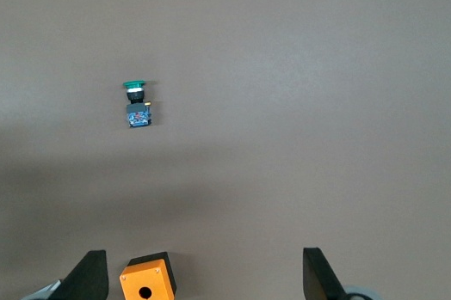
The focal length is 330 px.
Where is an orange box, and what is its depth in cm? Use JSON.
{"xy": [148, 282], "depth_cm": 56.1}
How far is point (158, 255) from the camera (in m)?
0.61
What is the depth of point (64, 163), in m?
0.61
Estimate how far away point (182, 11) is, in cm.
58.0
